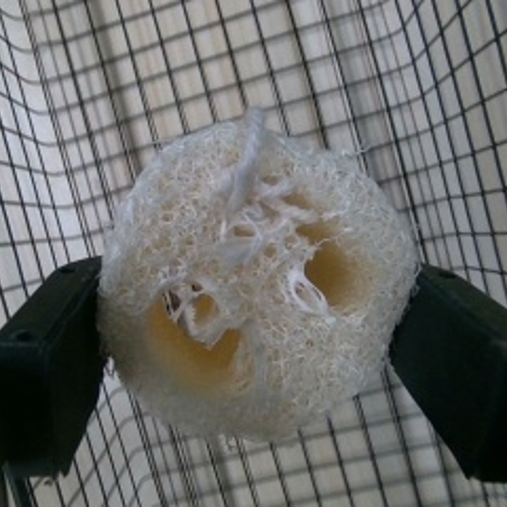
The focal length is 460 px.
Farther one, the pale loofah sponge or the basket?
the basket
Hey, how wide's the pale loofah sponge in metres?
approximately 0.052 m
